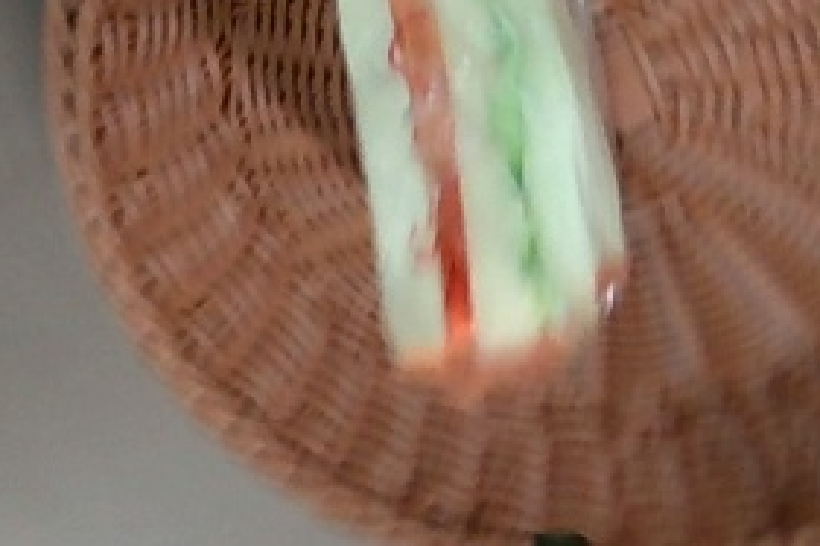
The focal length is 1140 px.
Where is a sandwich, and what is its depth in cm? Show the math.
Position in the image: (485, 153)
Endpoints: (351, 88), (590, 52)
Apparent size = √((590 − 351)² + (88 − 52)²) = 242 px
True size ≈ 5.5 cm
Depth = focal length × true size ÷ apparent size = 1140 × 5.5 ÷ 242 = 25.9 cm
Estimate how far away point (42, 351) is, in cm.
40.3
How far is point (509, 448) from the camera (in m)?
0.35
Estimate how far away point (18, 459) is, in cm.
42.3
